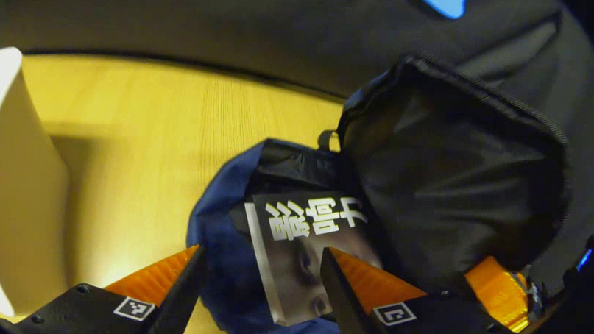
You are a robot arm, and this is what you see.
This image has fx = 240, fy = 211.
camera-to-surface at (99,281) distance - 0.156 m
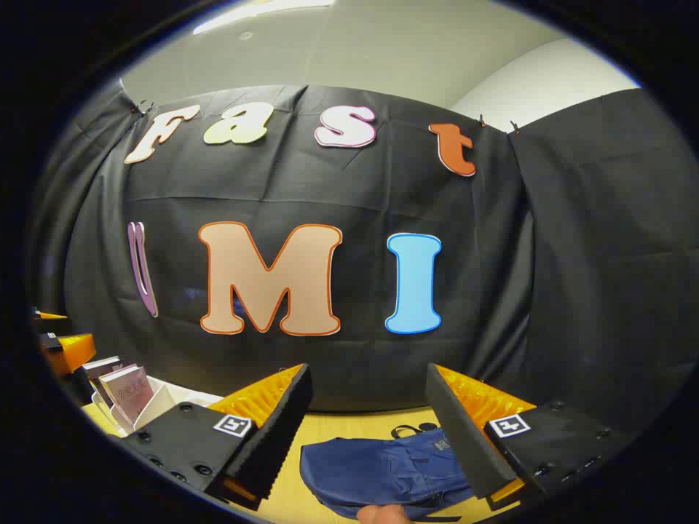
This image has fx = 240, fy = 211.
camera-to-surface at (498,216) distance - 0.662 m
